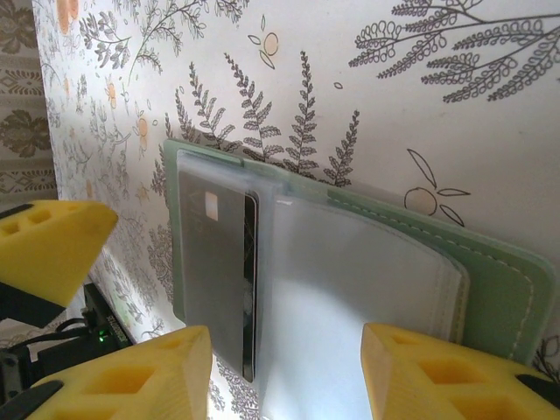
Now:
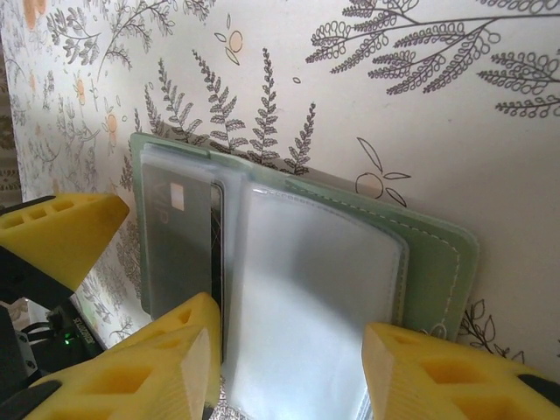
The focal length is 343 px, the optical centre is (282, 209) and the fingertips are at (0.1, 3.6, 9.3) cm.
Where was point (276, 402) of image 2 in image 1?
out of view
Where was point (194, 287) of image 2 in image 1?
[226, 296]
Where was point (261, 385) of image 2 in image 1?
[293, 394]
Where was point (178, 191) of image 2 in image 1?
[212, 200]
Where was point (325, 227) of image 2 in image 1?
[371, 246]
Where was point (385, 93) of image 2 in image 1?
[441, 100]
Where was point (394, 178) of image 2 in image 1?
[450, 195]
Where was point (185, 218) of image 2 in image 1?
[218, 228]
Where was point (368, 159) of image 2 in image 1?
[420, 173]
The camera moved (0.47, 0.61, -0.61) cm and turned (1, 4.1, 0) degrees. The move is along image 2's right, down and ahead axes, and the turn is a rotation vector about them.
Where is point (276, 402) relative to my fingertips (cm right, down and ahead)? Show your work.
Same point in image 1: out of view, so can't triangulate
Estimated depth ≈ 12.5 cm
Right of the camera = (x − centre x) × depth / focal length = (276 − 282) × 12.5 / 343 = -0.2 cm
Down from the camera = (y − centre y) × depth / focal length = (402 − 209) × 12.5 / 343 = 7.0 cm
From the fingertips = (right, down, depth) − fingertips = (-0.2, 7.0, 12.5) − (0.1, 3.6, 9.3) = (-0.3, 3.4, 3.2) cm
Between the fingers? no
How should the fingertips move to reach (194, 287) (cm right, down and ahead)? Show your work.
Same point in image 1: (226, 296)
Lens distortion: small
Corrected for the turn = (226, 296) rotated by (-1, -4.1, 0) degrees = (200, 304)
Disparity in y = 304 − 287 = 17 px
Pixels from centre = 304 − 209 = 95 px
Depth = (focal length × move down − pixels from centre × move ahead) / disparity = (343 × 0.61 − 95 × (-0.61)) / 17 = (209.23 − (-57.95)) / 17 = 267.18 / 17 = 15.7 cm
Right of the camera = (x − centre x) × depth / focal length = (194 − 282) × 15.7 / 343 = -4.0 cm
Down from the camera = (y − centre y) × depth / focal length = (287 − 209) × 15.7 / 343 = 3.6 cm
From the fingertips = (right, down, depth) − fingertips = (-4.0, 3.6, 15.7) − (0.1, 3.6, 9.3) = (-4.1, 0.0, 6.4) cm
Between the fingers? no
